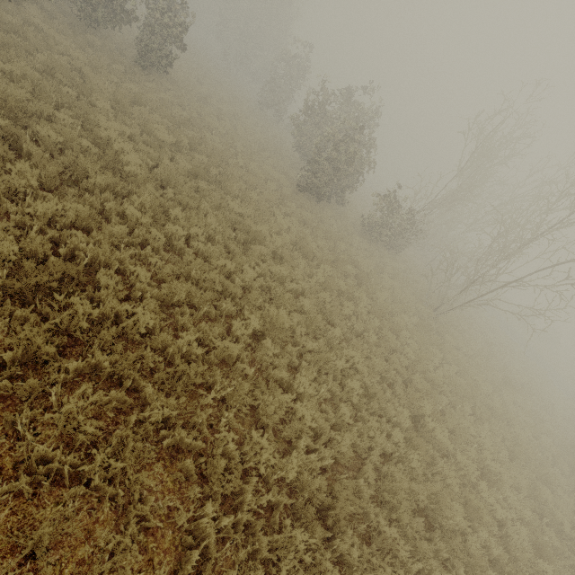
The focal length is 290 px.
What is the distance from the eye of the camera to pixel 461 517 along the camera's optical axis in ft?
20.0

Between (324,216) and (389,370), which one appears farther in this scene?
(324,216)

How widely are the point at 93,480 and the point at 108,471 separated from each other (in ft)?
1.35

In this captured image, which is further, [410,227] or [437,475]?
[410,227]

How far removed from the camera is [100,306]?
508 centimetres

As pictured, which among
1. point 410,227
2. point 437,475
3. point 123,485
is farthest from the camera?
point 410,227

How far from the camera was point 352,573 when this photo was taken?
4.46 m

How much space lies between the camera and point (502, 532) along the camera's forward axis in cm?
720

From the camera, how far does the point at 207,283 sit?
6.88 m

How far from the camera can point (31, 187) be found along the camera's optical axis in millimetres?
5828

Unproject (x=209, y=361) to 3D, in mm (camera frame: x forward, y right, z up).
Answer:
(5641, -1525, -1454)

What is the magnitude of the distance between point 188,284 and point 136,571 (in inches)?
164

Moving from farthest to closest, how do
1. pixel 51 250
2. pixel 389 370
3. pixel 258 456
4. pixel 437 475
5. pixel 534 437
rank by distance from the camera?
pixel 534 437
pixel 389 370
pixel 437 475
pixel 51 250
pixel 258 456

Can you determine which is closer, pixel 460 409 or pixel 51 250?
pixel 51 250

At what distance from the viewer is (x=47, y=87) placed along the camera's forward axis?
324 inches

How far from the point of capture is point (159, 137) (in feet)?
35.0

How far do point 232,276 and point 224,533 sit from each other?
5.36m

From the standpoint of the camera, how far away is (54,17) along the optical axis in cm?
1341

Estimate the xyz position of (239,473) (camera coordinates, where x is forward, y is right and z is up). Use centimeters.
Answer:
(434, -73, -280)

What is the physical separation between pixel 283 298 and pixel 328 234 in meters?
7.79

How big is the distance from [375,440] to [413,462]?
3.44ft

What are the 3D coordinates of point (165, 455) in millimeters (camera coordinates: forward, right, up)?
(4195, -1776, -2445)

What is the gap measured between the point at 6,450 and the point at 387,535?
18.5ft
